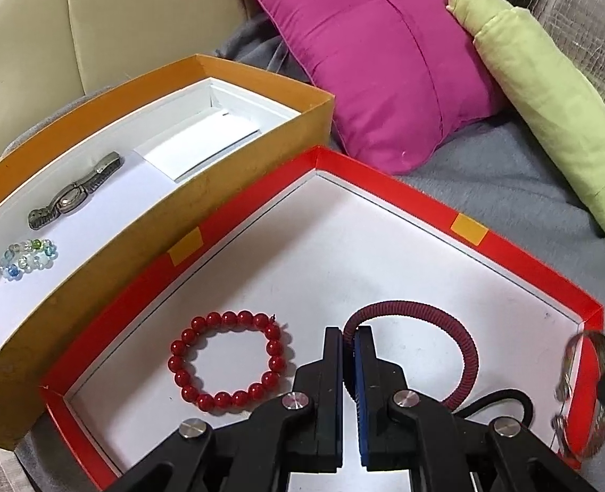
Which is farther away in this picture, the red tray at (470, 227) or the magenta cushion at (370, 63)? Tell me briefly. The magenta cushion, I'd say.
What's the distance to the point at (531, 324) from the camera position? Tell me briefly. It's 18.6 centimeters away.
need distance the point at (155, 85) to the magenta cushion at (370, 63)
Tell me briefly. 22.4 centimeters or so.
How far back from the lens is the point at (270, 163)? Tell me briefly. Looks like 22.8 centimeters.
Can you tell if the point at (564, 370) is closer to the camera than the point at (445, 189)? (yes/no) Yes
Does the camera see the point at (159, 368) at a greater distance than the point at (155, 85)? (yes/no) No
